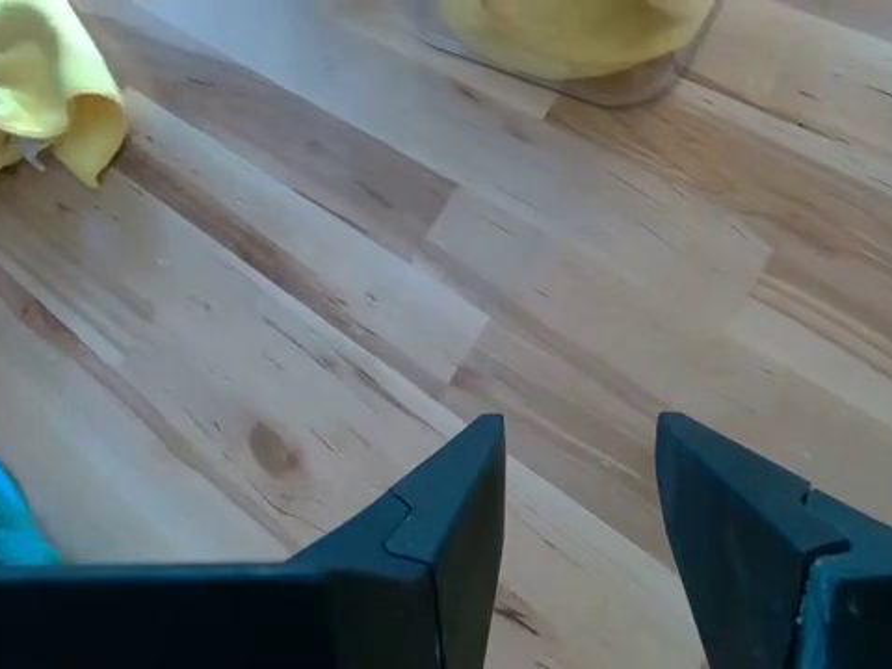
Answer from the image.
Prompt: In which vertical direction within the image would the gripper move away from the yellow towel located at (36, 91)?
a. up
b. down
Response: b

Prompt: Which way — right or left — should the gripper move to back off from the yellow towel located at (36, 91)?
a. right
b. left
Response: a

